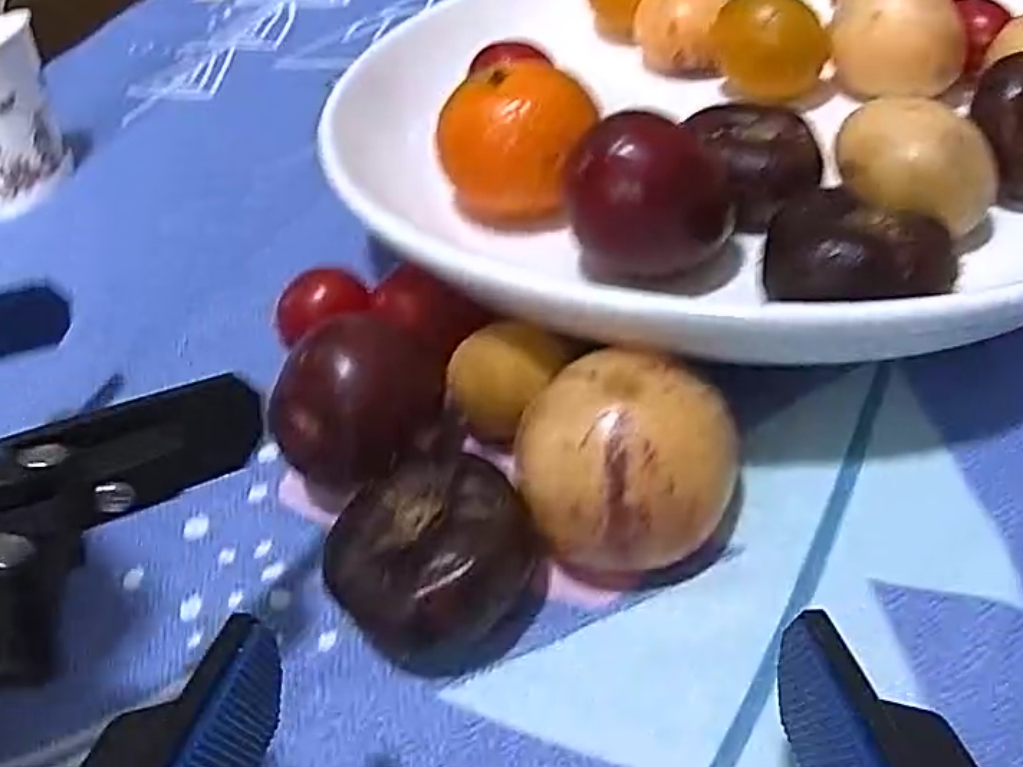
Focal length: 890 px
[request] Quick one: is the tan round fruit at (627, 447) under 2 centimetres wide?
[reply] no
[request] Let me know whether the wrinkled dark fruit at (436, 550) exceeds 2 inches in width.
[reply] no
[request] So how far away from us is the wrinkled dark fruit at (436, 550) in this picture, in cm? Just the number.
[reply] 15.9
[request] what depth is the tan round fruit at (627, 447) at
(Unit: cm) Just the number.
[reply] 15.7
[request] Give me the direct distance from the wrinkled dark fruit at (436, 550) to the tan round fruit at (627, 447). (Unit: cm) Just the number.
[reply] 3.9
